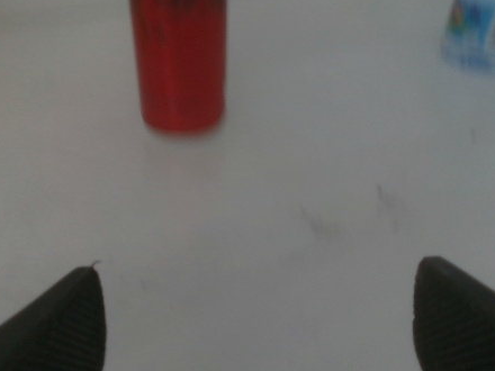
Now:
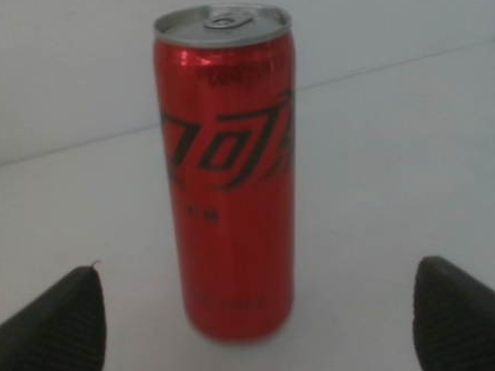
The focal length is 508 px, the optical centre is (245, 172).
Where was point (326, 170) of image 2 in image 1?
[277, 44]
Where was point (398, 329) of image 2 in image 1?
[302, 143]
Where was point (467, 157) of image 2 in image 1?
[397, 46]
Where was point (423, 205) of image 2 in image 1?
[348, 73]
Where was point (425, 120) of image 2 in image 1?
[373, 17]
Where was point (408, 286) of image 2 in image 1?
[318, 120]
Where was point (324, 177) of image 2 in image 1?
[274, 48]
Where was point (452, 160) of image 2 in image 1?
[384, 46]
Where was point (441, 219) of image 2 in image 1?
[359, 83]
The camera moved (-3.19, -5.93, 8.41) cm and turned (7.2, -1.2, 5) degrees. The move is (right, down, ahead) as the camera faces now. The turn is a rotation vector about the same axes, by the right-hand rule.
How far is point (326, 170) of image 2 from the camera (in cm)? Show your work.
Match in image 1: (277, 44)
Lens distortion: small
Corrected for the turn = (277, 44) rotated by (-7.2, 1.2, -5) degrees = (279, 107)
Disparity in y = 107 - 170 = -63 px
Pixels from centre = 107 - 172 = -65 px
Depth = (focal length * move down - pixels from centre * move ahead) / disparity = (508 * (-5.93) - (-65) * 8.41) / (-63) = (-3012.44 - (-546.65)) / (-63) = -2465.79 / (-63) = 39.1 cm
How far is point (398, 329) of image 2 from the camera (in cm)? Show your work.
Match in image 1: (302, 143)
Lens distortion: small
Corrected for the turn = (302, 143) rotated by (-7.2, 1.2, -5) degrees = (313, 202)
Disparity in y = 202 - 329 = -127 px
Pixels from centre = 202 - 172 = 30 px
Depth = (focal length * move down - pixels from centre * move ahead) / disparity = (508 * (-5.93) - 30 * 8.41) / (-127) = (-3012.44 - 252.3) / (-127) = -3264.74 / (-127) = 25.7 cm
